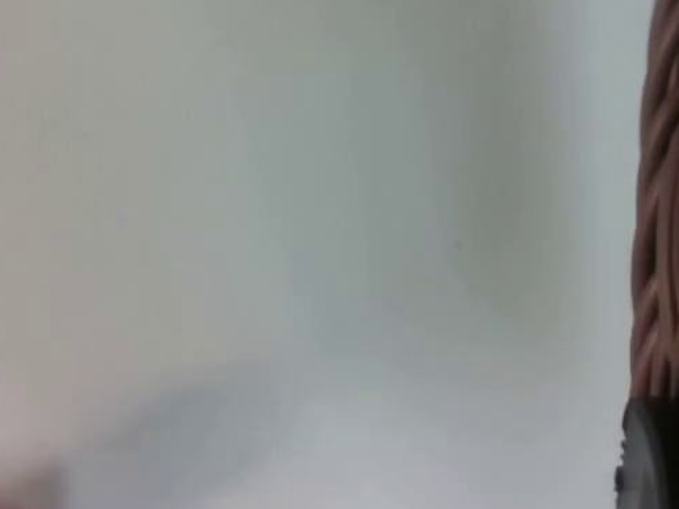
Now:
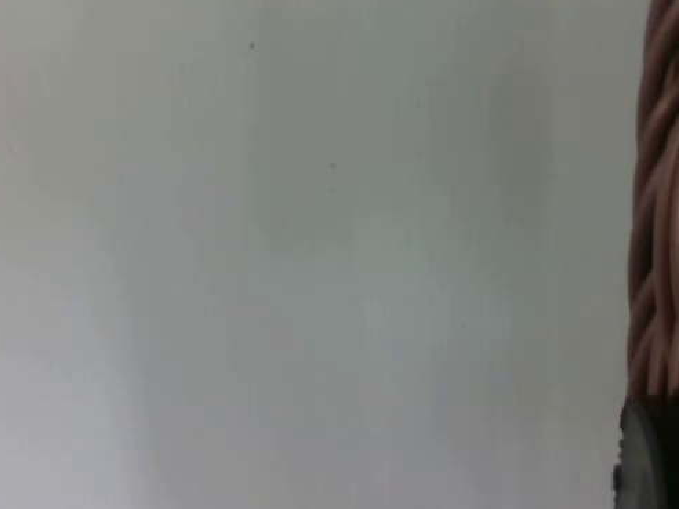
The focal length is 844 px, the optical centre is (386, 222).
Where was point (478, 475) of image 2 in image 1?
out of view
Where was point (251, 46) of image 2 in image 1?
out of view
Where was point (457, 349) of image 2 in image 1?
out of view
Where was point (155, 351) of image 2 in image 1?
out of view
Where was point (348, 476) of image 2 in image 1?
out of view
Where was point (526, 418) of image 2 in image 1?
out of view
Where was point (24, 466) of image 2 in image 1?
out of view
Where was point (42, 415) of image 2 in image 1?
out of view
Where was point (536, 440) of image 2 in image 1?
out of view
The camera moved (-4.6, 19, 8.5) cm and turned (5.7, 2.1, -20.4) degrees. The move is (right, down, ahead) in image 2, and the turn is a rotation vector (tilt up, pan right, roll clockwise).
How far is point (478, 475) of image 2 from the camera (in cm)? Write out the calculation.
In image 1: out of view, so can't triangulate
Depth by eye ≈ 23.2 cm
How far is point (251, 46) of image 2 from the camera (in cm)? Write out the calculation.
In image 1: out of view, so can't triangulate
Depth by eye ≈ 18.6 cm
